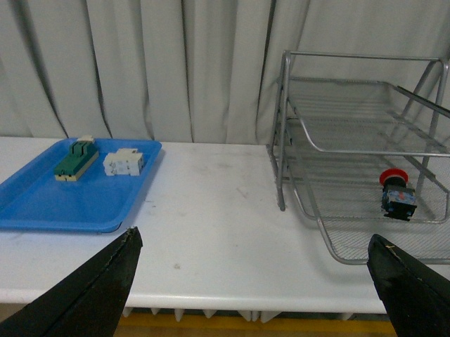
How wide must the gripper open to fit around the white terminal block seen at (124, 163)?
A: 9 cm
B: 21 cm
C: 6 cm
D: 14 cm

A: 9 cm

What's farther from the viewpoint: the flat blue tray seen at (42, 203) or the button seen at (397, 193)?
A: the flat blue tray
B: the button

A: the flat blue tray

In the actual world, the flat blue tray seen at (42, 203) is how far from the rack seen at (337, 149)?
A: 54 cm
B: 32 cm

A: 54 cm

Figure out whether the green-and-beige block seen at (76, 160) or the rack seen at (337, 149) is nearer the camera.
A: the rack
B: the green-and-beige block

A: the rack

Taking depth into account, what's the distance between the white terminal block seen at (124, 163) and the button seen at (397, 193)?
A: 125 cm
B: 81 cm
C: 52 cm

C: 52 cm

